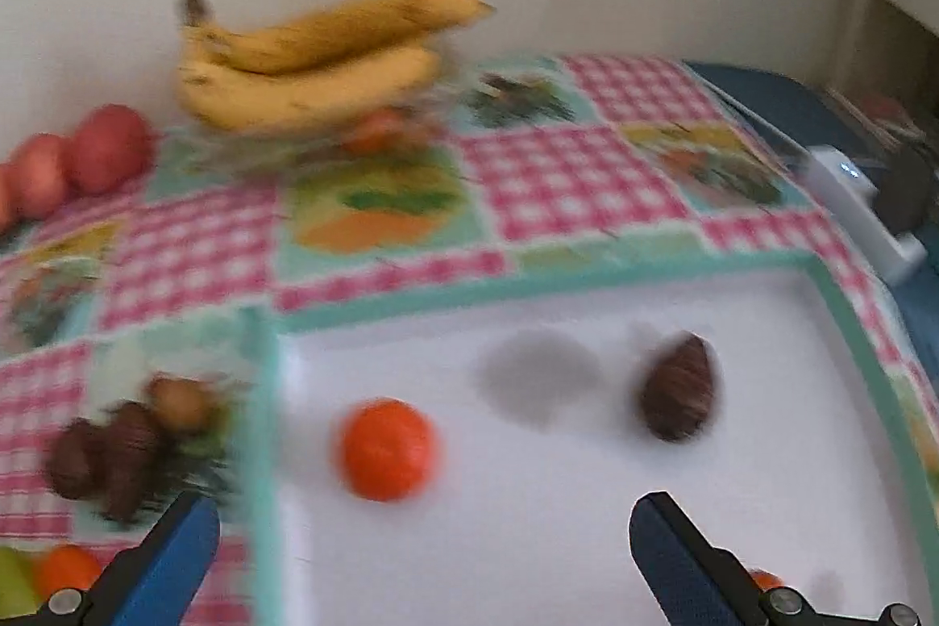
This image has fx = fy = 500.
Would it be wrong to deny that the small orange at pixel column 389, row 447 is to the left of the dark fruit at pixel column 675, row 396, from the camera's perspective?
yes
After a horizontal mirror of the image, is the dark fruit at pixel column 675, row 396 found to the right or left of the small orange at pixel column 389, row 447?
left
